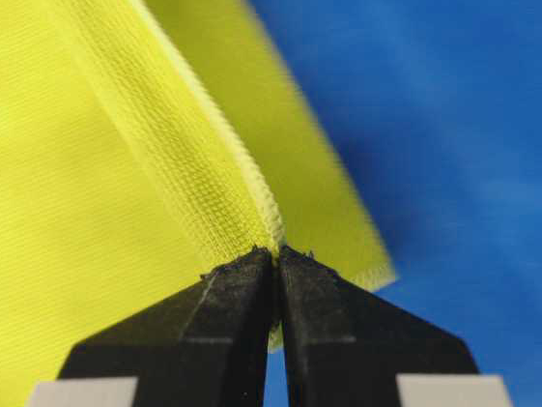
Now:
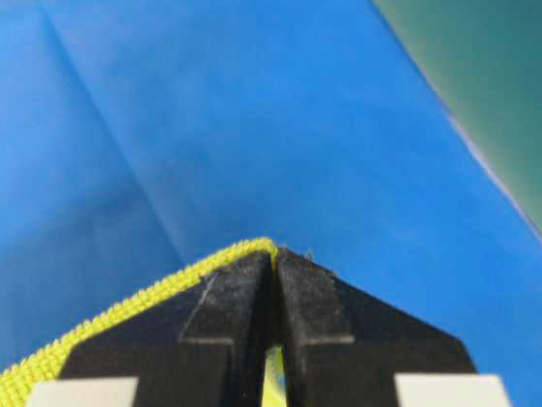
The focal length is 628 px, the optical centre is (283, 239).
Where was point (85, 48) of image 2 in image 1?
out of view
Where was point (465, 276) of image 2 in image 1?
out of view
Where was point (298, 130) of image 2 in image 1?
out of view
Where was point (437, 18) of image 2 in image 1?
out of view
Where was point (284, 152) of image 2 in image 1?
out of view
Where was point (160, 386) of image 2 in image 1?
on the gripper
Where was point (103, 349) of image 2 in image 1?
on the gripper
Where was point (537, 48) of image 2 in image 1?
out of view
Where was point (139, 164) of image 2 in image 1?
out of view
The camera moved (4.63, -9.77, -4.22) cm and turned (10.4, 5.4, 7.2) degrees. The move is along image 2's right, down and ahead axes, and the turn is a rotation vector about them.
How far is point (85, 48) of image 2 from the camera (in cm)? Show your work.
Match in image 1: out of view, so can't triangulate
Estimated depth ≈ 37.0 cm
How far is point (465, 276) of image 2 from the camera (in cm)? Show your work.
Match in image 1: out of view, so can't triangulate
Estimated depth ≈ 32.4 cm
